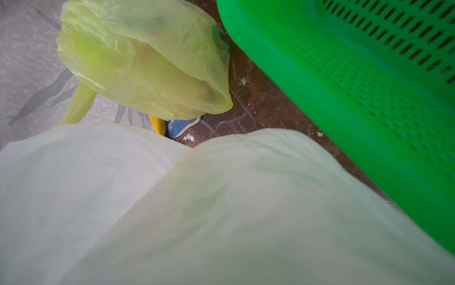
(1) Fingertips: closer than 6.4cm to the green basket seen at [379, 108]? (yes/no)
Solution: No.
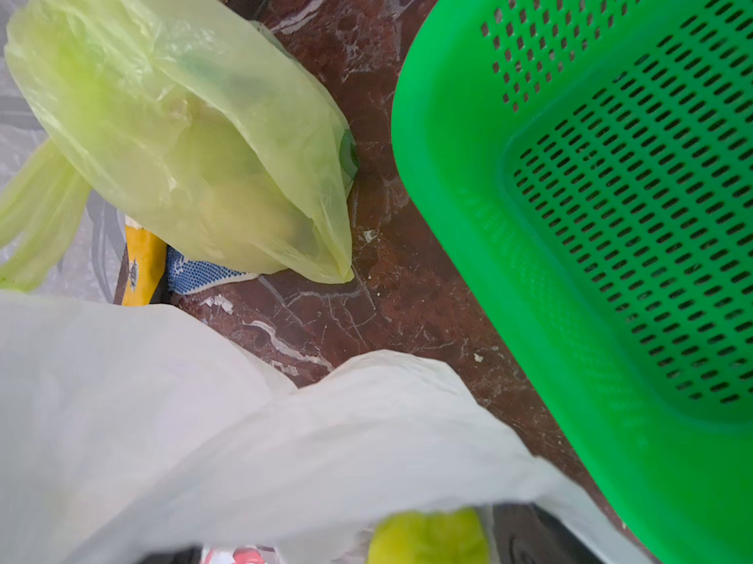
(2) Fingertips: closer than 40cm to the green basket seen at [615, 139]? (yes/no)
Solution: Yes.
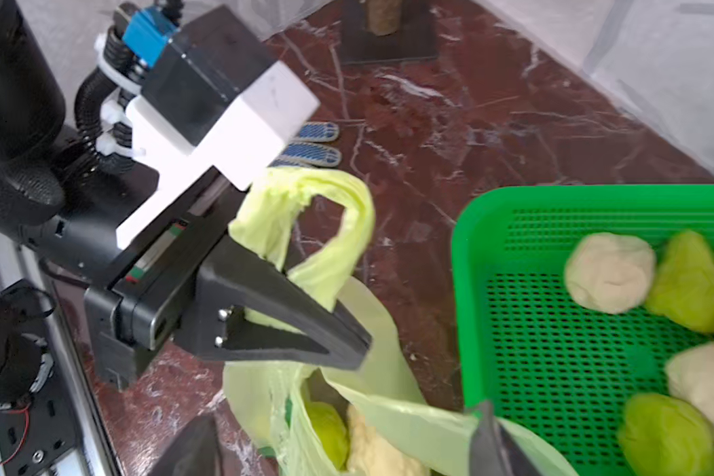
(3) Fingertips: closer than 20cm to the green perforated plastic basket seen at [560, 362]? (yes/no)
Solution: No.
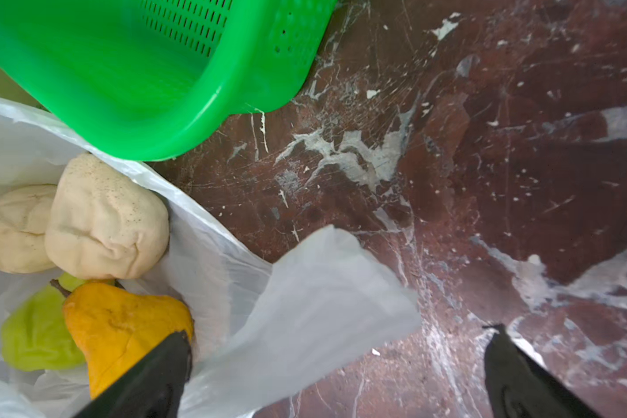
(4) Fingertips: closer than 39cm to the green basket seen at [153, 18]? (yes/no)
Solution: Yes.
